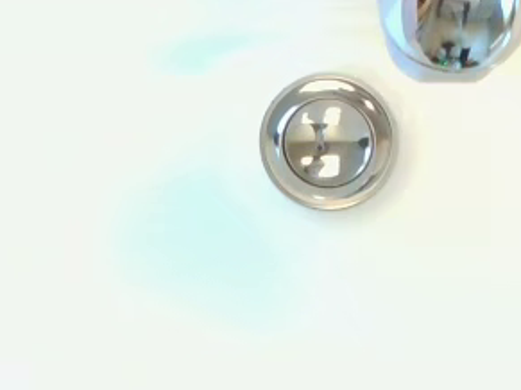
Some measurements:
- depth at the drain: 45.6 cm
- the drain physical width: 5.7 cm
